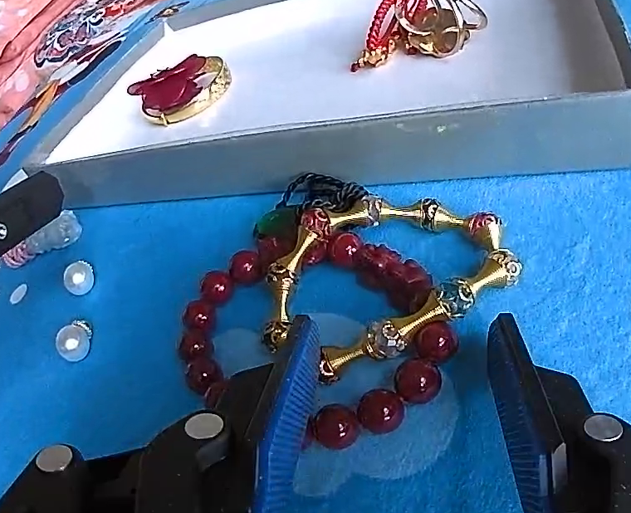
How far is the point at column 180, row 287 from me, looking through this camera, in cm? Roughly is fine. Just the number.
19
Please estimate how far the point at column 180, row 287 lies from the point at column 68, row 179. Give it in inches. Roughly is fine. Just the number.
4
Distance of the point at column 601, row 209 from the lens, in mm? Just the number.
141
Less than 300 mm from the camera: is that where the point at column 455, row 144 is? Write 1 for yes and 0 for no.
1
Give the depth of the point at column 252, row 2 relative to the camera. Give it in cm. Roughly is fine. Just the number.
32
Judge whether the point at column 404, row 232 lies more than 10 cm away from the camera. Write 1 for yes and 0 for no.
1
